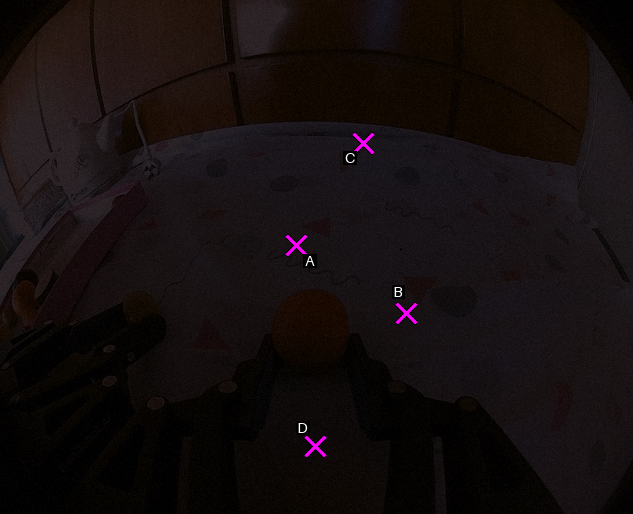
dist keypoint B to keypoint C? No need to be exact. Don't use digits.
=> twenty-nine centimetres
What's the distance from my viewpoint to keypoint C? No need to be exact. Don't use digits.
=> thirty-two centimetres
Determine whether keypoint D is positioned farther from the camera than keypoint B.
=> no
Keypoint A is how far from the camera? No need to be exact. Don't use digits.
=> eighteen centimetres
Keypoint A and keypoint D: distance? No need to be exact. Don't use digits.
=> fourteen centimetres
